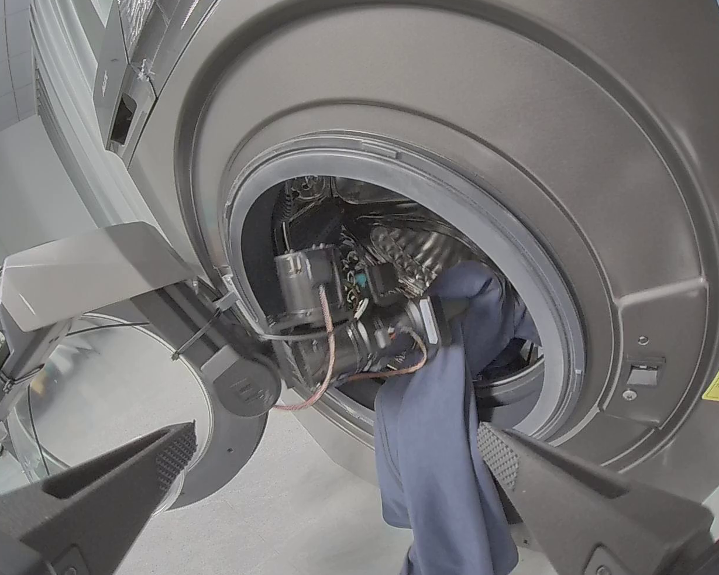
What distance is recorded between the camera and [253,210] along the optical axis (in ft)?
0.785

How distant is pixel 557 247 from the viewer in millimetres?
123

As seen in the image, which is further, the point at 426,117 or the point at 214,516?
the point at 214,516

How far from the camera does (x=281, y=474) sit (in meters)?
0.676

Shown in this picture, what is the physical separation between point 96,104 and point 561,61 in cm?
45.9

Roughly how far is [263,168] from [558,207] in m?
0.170

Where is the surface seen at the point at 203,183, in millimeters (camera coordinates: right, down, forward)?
(-144, -97, 250)

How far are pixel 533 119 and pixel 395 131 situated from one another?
6.1 cm

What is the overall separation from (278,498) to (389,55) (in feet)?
2.656

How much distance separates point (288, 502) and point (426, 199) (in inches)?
28.88

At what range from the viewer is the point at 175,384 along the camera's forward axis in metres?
0.342

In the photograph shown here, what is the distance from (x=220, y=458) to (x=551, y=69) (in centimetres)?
53.5

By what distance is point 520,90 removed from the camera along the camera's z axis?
91 millimetres

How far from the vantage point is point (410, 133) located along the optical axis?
127mm

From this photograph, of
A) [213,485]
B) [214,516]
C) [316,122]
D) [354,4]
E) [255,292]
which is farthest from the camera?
[214,516]

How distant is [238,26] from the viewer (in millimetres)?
118

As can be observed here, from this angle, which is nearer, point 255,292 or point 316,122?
point 316,122

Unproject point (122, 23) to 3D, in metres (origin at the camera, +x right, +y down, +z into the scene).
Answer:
(-0.190, -0.218, 0.149)

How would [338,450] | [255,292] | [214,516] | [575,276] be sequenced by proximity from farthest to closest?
1. [214,516]
2. [338,450]
3. [255,292]
4. [575,276]

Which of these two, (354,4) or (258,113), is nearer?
(354,4)

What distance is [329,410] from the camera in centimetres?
42.0

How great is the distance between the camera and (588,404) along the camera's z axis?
158 millimetres

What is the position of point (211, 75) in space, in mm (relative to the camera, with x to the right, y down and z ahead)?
(-93, -136, 154)
